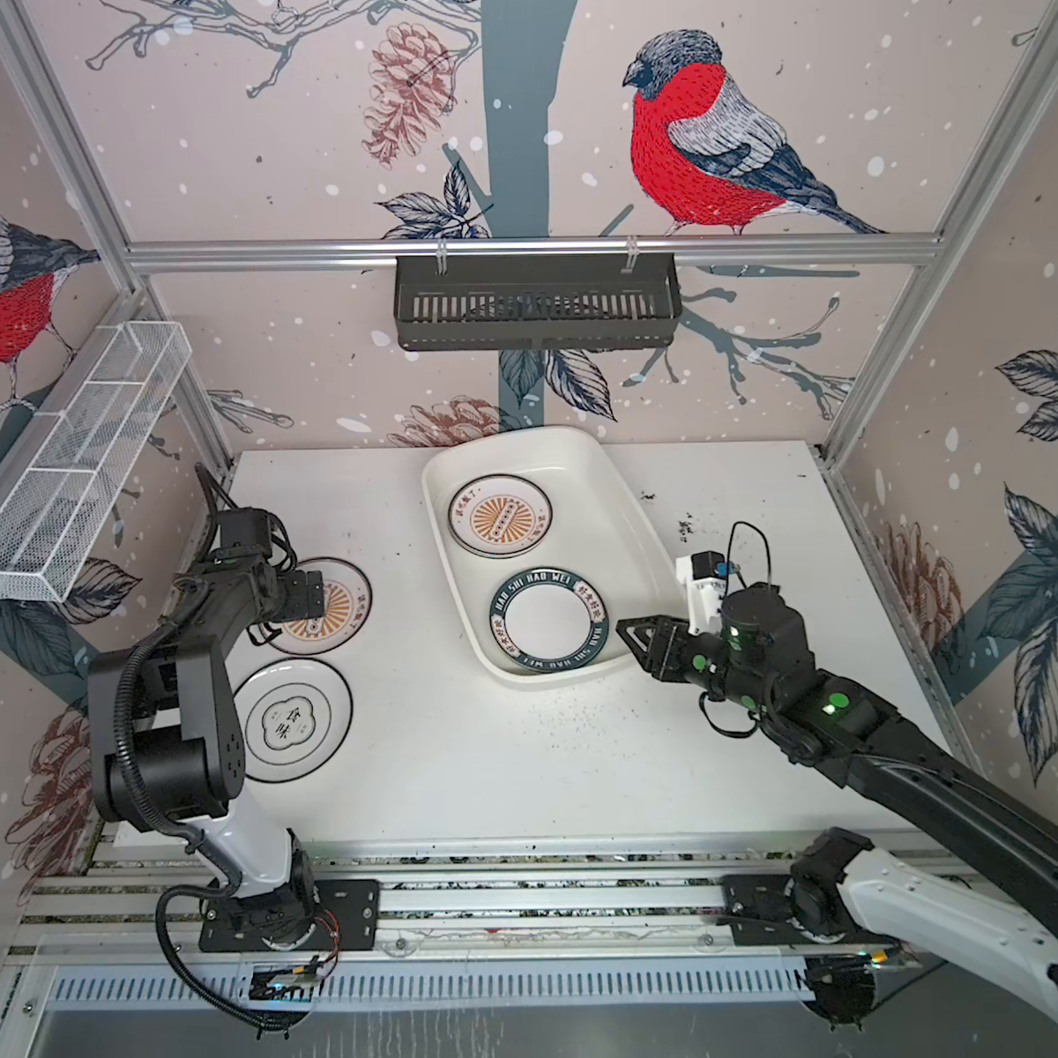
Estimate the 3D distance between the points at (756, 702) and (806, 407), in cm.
77.1
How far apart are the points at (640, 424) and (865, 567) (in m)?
0.457
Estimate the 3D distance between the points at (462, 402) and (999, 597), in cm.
86.8
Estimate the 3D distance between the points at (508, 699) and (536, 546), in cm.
26.0
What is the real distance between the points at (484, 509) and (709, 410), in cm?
47.3
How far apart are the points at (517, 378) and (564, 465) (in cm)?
18.1
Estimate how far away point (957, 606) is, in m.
0.935
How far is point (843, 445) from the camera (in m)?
1.226
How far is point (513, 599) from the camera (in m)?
1.009
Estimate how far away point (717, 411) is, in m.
1.220
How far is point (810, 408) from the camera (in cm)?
120.4
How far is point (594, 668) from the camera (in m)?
0.858
